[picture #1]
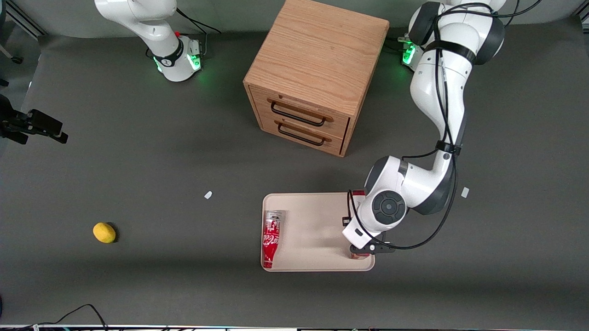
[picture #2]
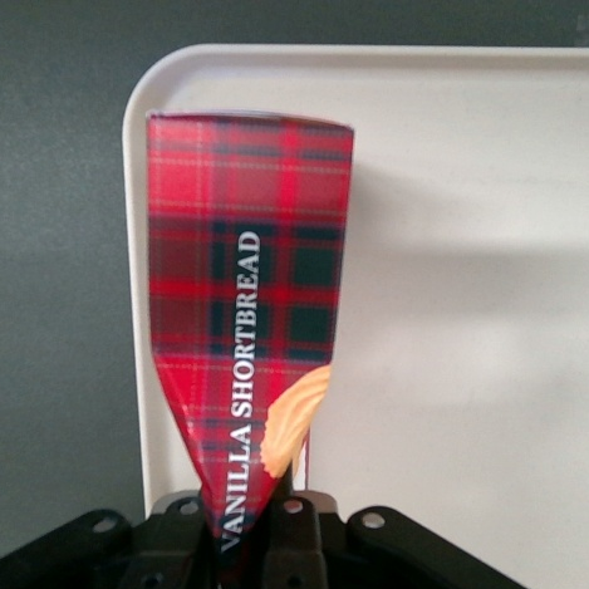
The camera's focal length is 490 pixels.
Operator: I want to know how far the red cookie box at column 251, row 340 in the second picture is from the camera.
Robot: 0.105 metres.
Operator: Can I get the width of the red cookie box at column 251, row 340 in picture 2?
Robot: 0.039 metres.
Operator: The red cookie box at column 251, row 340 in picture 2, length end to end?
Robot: 0.089 metres.
